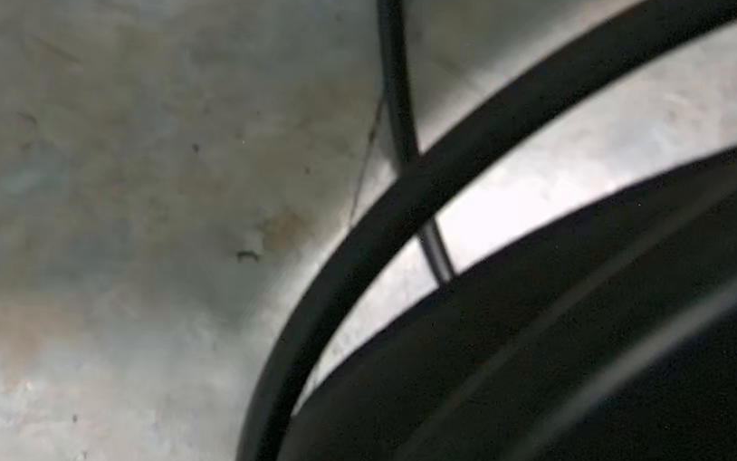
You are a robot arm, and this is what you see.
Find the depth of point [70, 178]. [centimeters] 9.2 centimeters
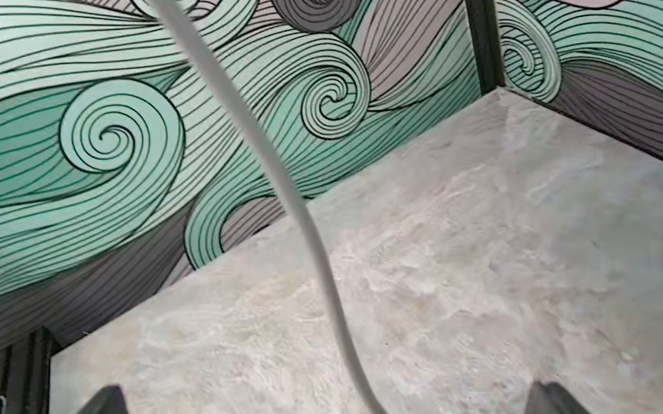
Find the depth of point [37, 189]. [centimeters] 63.4 centimeters
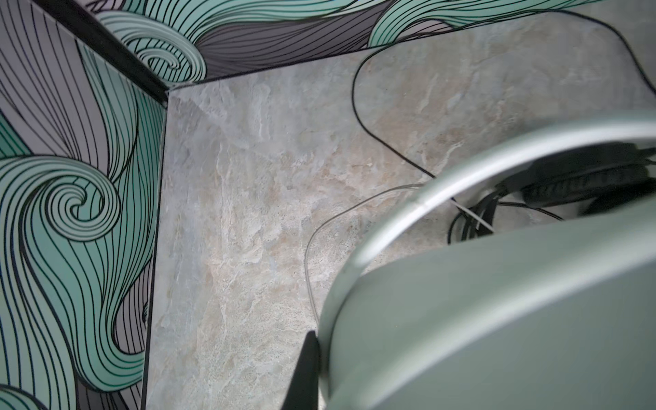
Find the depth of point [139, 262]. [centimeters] 43.9 centimeters
